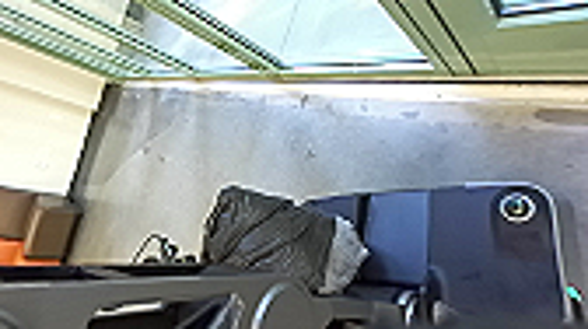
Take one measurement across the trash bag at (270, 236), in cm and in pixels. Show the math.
Physical size ≈ 27.3 cm
Endpoints: (207, 220), (326, 251)
Size in the image = √((326 − 207)² + (251 − 220)²) = 123 px
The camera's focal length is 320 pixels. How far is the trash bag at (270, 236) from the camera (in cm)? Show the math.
Depth = focal length × physical size ÷ size in the image = 320 × 27.3 ÷ 123 = 71.0 cm
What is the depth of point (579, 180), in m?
0.734
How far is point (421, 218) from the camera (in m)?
0.760
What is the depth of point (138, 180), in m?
2.691
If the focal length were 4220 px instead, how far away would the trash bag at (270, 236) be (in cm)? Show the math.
Depth = focal length × physical size ÷ size in the image = 4220 × 27.3 ÷ 123 = 936.6 cm
